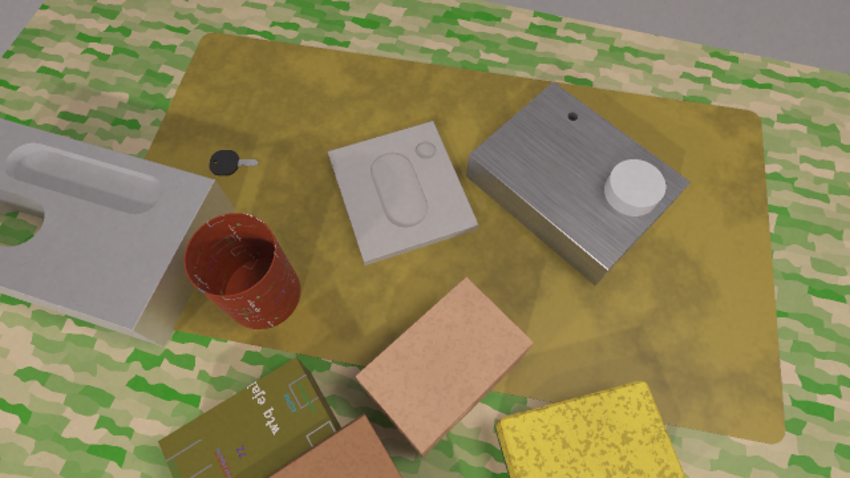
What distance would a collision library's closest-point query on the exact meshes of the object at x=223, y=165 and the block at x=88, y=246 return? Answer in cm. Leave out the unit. 2.6
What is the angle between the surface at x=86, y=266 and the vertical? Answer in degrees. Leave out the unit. 90
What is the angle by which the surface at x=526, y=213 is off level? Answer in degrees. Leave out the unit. 89
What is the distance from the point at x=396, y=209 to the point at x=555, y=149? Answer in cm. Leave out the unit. 14.6
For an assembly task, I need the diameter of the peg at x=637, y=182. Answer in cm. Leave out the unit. 4.4
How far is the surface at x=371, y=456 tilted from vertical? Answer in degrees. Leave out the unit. 72
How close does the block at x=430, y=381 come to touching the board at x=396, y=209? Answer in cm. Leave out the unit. 5.8
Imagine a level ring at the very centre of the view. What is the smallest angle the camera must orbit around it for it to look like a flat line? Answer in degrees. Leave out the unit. 66
